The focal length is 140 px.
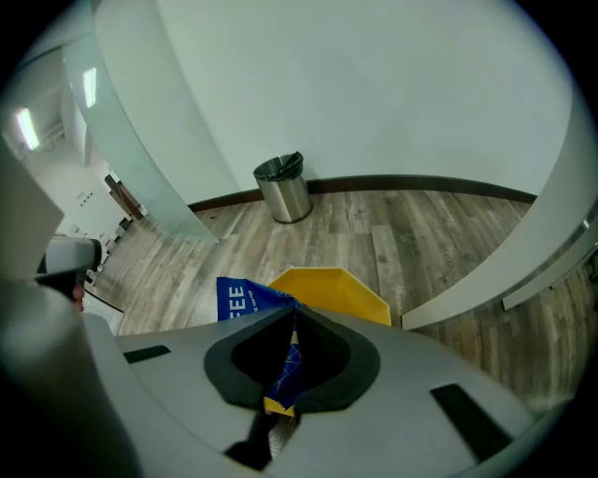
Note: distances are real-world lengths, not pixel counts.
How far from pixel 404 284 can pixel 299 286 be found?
0.415 metres

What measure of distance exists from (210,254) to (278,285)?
708mm

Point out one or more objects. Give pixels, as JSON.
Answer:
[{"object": "white curved ledge", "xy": [505, 271]}]

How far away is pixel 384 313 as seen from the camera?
6.57 inches

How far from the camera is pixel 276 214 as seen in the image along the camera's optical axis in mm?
746

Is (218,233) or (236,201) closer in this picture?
(218,233)

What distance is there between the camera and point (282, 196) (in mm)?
638

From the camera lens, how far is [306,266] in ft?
1.855

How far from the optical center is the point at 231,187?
37.53 inches

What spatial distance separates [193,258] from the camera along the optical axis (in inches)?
30.76

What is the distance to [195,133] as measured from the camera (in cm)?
66.8

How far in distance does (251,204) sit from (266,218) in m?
0.244

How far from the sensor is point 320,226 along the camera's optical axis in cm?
68.7

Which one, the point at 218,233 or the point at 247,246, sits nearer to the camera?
the point at 247,246

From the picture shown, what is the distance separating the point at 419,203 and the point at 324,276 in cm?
76.9

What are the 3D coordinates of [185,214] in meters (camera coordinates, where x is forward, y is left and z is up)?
(0.657, 0.614, 0.120)

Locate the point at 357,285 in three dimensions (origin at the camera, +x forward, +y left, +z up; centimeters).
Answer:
(20.6, -9.7, -7.8)

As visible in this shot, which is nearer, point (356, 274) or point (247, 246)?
point (356, 274)
